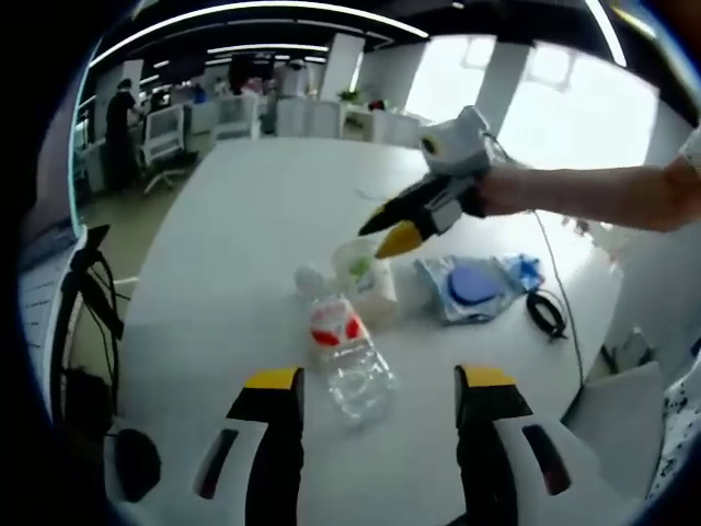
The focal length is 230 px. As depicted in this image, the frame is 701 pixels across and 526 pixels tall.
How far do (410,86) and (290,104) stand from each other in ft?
11.81

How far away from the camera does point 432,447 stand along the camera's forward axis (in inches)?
6.96

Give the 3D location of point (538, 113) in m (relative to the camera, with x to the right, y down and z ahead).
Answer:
(1.888, -1.783, 1.674)

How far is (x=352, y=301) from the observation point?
0.810 feet

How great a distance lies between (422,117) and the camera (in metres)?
3.42

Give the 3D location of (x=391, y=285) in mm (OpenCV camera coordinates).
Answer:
(21, 17, 259)

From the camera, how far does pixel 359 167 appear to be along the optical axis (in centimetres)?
68.0

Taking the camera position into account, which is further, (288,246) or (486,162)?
(288,246)

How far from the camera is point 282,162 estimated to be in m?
0.59

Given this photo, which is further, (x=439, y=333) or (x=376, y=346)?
(x=439, y=333)

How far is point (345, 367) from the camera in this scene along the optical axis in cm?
18.5

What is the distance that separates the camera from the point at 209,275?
263mm

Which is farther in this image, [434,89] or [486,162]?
[434,89]

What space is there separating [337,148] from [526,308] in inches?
32.35

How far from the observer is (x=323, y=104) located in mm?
1206

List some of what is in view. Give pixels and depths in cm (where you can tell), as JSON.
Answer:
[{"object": "white packet", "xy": [380, 296], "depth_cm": 24.3}, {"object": "clear plastic bottle", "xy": [348, 359]}, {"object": "clear cup", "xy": [353, 263]}, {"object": "blue packet", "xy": [477, 287], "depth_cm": 35.4}, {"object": "white table", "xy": [241, 219], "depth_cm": 36.4}]

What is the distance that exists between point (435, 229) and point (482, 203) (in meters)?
0.08

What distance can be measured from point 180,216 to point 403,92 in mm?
4786
